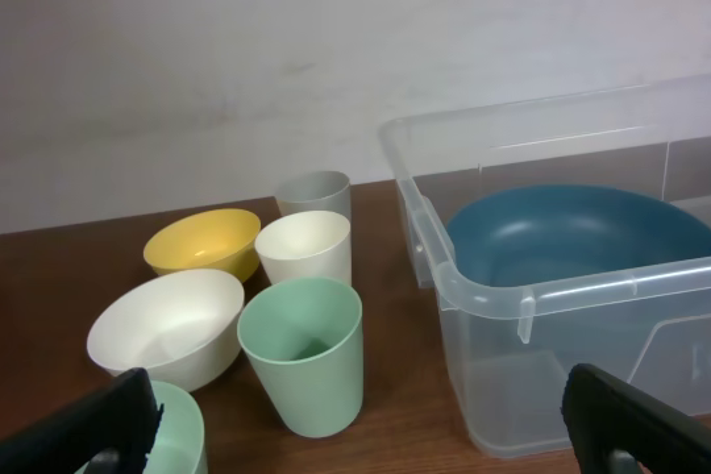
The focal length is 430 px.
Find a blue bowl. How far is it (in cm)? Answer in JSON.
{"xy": [537, 235], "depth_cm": 41.2}
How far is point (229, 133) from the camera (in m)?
0.572
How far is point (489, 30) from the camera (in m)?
0.528
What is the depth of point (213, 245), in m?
0.484
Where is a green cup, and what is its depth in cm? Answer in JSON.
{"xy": [300, 333], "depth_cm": 29.7}
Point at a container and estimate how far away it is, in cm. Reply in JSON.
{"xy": [674, 323], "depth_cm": 18.9}
